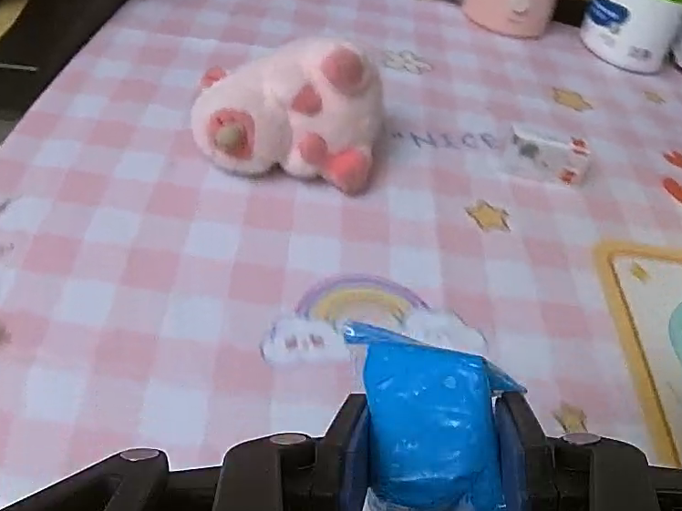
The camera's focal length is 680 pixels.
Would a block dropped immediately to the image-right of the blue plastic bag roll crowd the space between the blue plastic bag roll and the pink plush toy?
no
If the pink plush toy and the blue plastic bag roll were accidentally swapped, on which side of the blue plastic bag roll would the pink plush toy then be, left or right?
right
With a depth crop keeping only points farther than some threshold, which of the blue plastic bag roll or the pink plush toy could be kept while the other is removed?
the pink plush toy
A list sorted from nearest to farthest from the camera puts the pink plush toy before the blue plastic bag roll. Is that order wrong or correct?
wrong
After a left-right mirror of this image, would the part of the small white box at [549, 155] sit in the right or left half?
left
